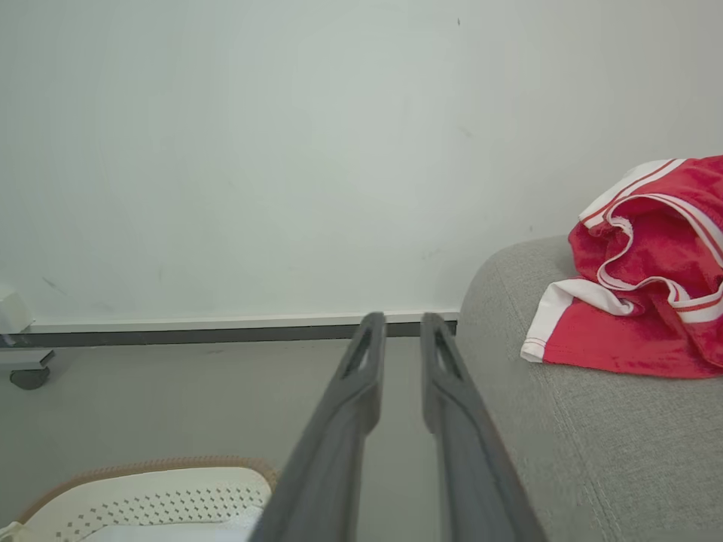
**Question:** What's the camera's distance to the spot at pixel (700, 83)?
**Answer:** 529 millimetres

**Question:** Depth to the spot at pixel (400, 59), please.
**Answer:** 583 millimetres

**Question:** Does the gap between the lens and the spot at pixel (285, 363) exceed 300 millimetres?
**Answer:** yes

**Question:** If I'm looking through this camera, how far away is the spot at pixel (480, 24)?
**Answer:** 546 millimetres

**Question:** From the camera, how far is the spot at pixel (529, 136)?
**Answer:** 606 millimetres

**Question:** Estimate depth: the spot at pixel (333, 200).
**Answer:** 701 millimetres

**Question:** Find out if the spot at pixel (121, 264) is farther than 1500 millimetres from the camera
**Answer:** no

